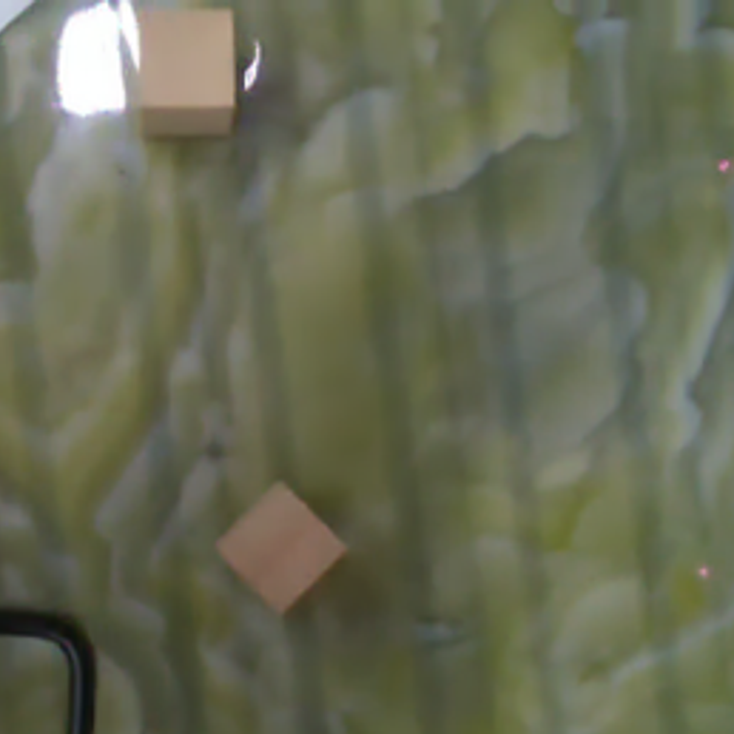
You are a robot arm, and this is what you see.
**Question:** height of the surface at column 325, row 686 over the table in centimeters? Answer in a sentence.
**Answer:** The surface at column 325, row 686 is 0.0 cm above the table.

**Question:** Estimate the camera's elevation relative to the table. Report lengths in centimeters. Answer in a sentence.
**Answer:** The camera is 42.3 cm above the table.

